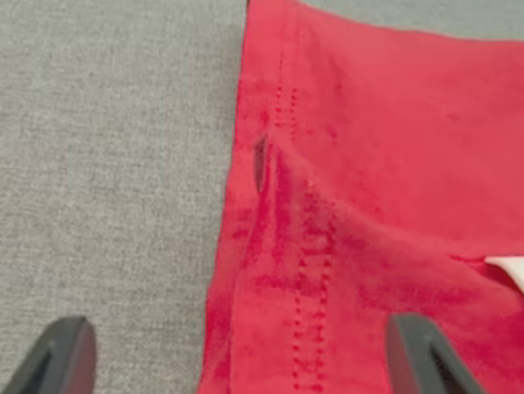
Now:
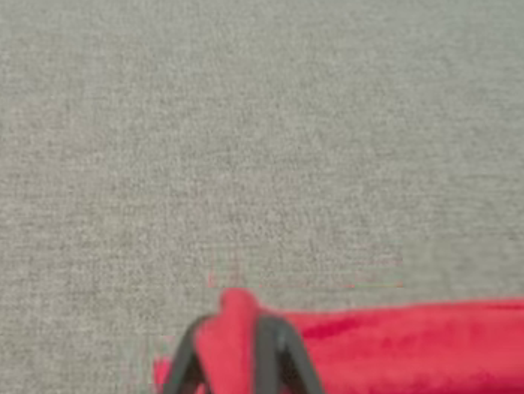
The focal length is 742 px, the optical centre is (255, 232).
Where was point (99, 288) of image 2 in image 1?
[119, 186]
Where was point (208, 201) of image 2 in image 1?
[227, 134]
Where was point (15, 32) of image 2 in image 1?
out of view
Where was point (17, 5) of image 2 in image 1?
out of view
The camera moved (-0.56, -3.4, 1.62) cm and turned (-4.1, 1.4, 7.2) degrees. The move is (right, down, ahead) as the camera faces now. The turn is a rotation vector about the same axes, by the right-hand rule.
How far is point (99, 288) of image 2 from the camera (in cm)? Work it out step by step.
Match in image 1: (119, 186)
Lens distortion: small
Corrected for the turn = (119, 186) rotated by (4.1, -1.4, -7.2) degrees = (91, 151)
Parallax in y = 151 - 288 = -137 px
Pixels from centre = 151 - 232 = -81 px
Depth = (focal length * move down - pixels from centre * move ahead) / parallax = (742 * (-3.4) - (-81) * 1.62) / (-137) = (-2522.8 - (-131.22)) / (-137) = -2391.58 / (-137) = 17.5 cm
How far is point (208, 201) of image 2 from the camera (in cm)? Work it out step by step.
Match in image 1: (227, 134)
Lens distortion: small
Corrected for the turn = (227, 134) rotated by (4.1, -1.4, -7.2) degrees = (193, 85)
Parallax in y = 85 - 201 = -116 px
Pixels from centre = 85 - 232 = -147 px
Depth = (focal length * move down - pixels from centre * move ahead) / parallax = (742 * (-3.4) - (-147) * 1.62) / (-116) = (-2522.8 - (-238.14)) / (-116) = -2284.66 / (-116) = 19.7 cm
